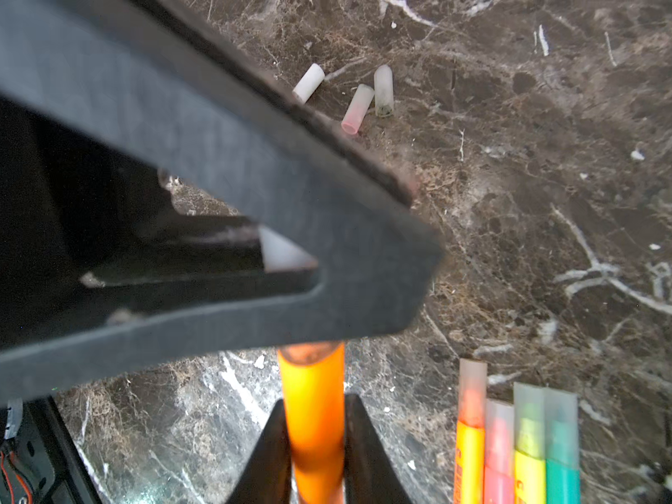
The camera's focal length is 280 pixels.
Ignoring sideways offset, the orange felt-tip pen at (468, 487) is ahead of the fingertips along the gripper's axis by 2.9 cm.
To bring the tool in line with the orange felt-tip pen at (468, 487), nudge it right.
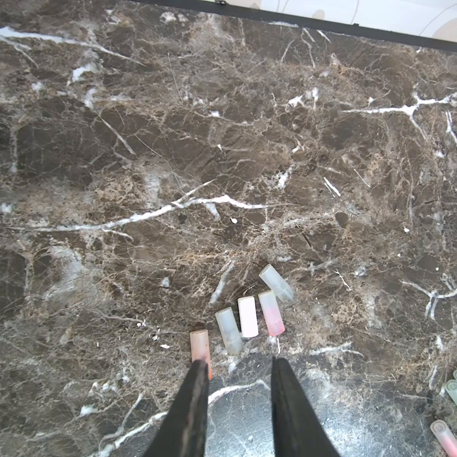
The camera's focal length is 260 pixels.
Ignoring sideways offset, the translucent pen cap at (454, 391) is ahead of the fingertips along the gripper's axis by 10.5 cm.
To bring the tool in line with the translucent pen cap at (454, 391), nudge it right.
